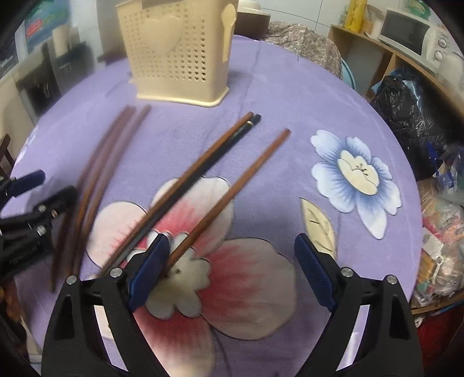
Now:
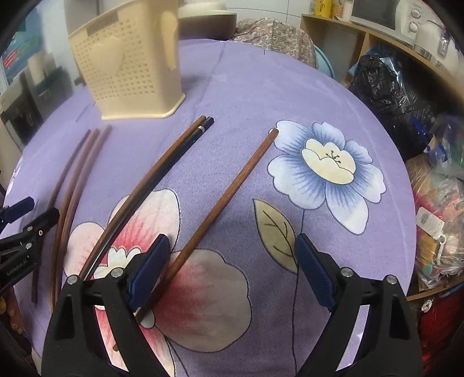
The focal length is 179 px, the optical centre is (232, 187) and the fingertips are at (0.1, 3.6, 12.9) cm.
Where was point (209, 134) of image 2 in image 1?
[257, 131]
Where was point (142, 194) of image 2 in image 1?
[193, 179]
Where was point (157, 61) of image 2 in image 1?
[215, 49]
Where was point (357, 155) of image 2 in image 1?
[380, 170]
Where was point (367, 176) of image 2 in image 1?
[388, 191]
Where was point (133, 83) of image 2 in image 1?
[183, 66]
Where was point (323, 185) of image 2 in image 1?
[354, 193]
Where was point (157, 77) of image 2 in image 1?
[212, 66]
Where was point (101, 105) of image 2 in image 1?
[140, 83]
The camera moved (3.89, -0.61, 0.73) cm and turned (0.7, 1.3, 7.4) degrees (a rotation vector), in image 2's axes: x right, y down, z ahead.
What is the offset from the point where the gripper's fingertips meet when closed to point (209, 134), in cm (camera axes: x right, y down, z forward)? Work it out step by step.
Same point in image 1: (257, 131)
Lens distortion: small
Without the rotation = (257, 131) rotated by (-0.7, -1.3, -7.4) degrees = (246, 131)
Parallax in x = 246 - 209 = 37 px
Pixels from centre = 246 - 232 = 14 px
Depth = (focal length * move right - pixels from centre * move ahead) / parallax = (179 * 3.89 - 14 * 0.73) / 37 = (696.31 - 10.22) / 37 = 686.09 / 37 = 18.5 cm
Right of the camera ~ -2.4 cm
Down from the camera ~ -5.7 cm
Offset = (right, down, depth) - fingertips = (-2.4, -5.7, 18.5) - (0.1, 3.6, 12.9) = (-2.5, -9.3, 5.6) cm
Between the fingers? no
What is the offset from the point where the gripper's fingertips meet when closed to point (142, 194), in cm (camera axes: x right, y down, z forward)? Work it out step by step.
Same point in image 1: (193, 179)
Lens distortion: too large to triangulate
Depth ~ 13.4 cm
Right of the camera ~ -7.4 cm
Down from the camera ~ 0.6 cm
Offset = (right, down, depth) - fingertips = (-7.4, 0.6, 13.4) - (0.1, 3.6, 12.9) = (-7.5, -3.0, 0.5) cm
Between the fingers? no
